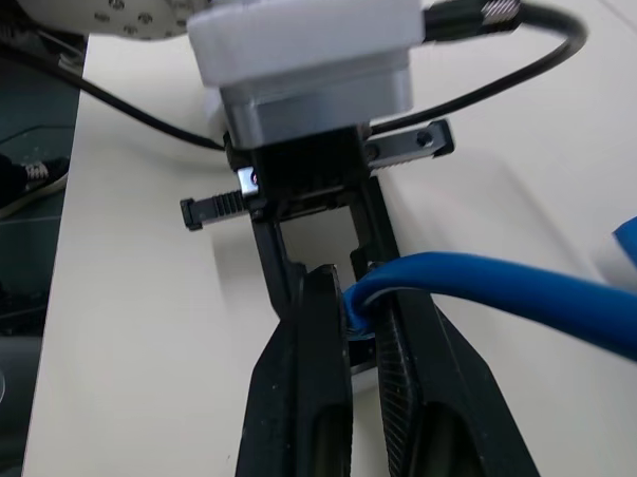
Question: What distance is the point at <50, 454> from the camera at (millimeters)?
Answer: 152 millimeters from the camera.

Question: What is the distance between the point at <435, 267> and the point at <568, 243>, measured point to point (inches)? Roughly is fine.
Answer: Looks like 7 inches.

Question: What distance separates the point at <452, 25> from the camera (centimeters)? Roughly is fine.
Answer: I'd say 11 centimeters.

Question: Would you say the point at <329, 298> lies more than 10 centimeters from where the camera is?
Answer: No.

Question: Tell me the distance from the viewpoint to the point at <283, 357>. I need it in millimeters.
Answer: 68 millimeters from the camera.

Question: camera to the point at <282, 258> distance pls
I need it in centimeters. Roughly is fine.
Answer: The point at <282, 258> sits about 14 centimeters away.

